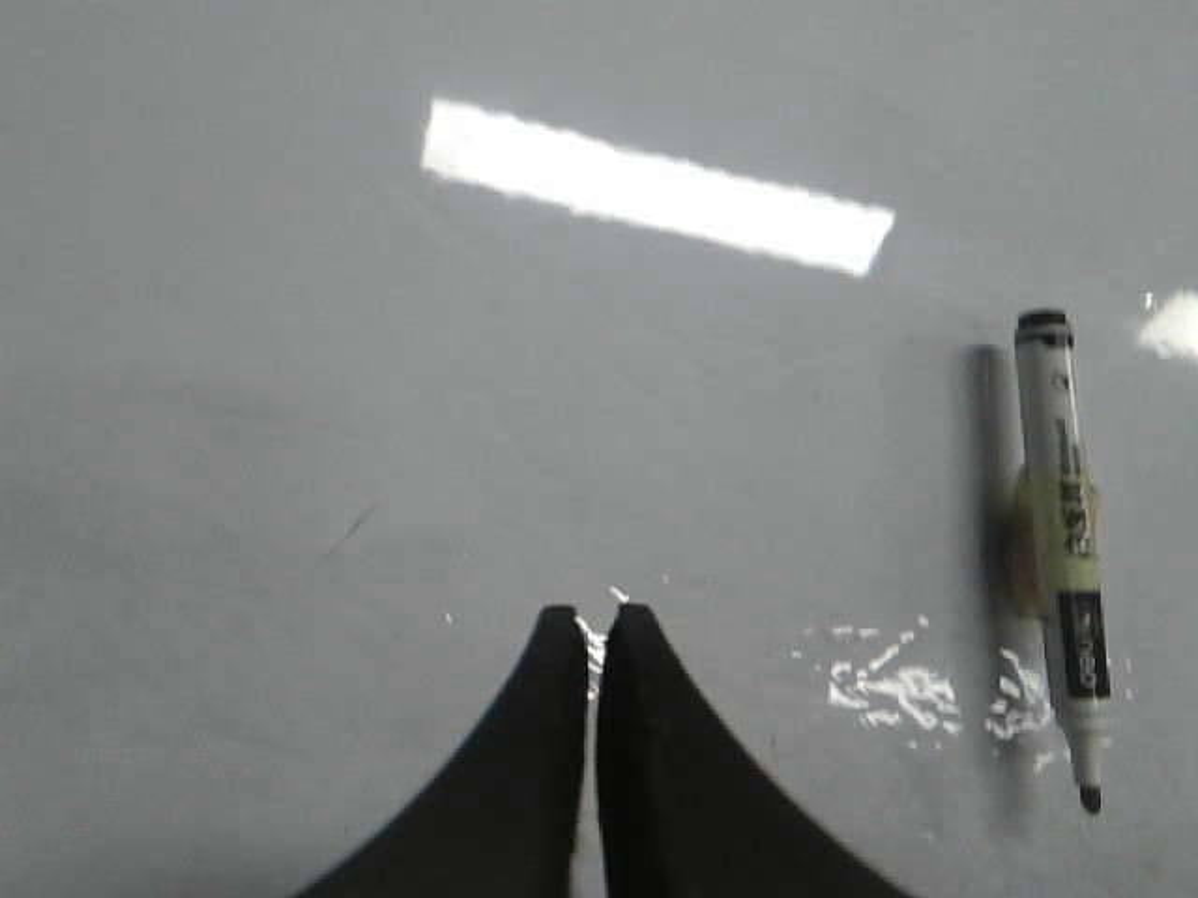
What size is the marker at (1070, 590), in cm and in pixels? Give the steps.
True size ≈ 14.5 cm
Opposite edges: (1043, 310), (1092, 813)
Apparent size = √((1092 − 1043)² + (813 − 310)²) = 505 px
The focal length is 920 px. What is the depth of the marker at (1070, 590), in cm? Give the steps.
Depth = focal length × true size / apparent size = 920 × 14.5 / 505 = 26.4 cm
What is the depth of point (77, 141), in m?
0.211
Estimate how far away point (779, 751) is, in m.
0.246
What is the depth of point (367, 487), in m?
0.220
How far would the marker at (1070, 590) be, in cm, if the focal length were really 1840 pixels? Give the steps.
Depth = focal length × true size / apparent size = 1840 × 14.5 / 505 = 52.8 cm
